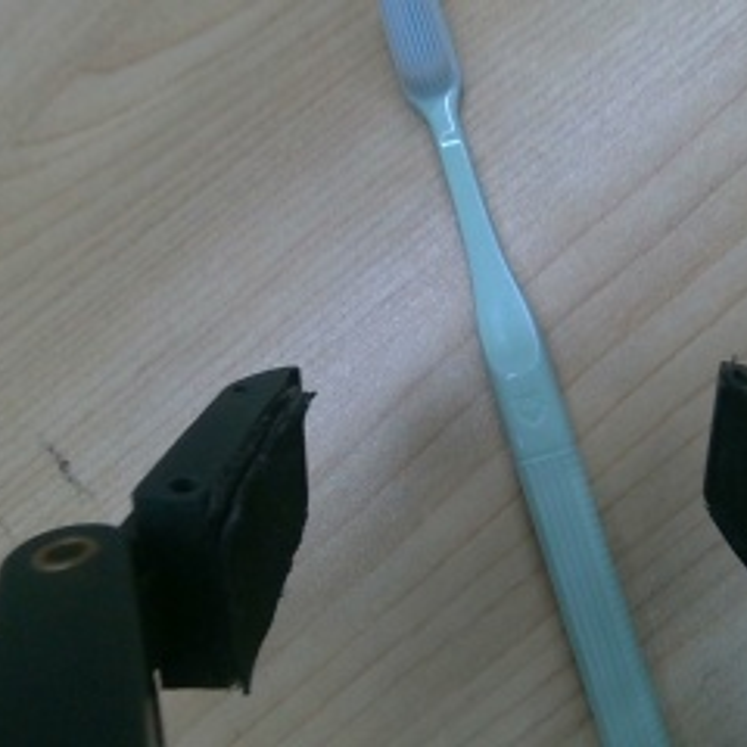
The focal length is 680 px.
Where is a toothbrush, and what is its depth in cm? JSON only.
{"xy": [536, 427], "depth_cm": 13.8}
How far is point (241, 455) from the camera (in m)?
0.077
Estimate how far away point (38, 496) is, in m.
0.155
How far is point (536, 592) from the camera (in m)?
0.140
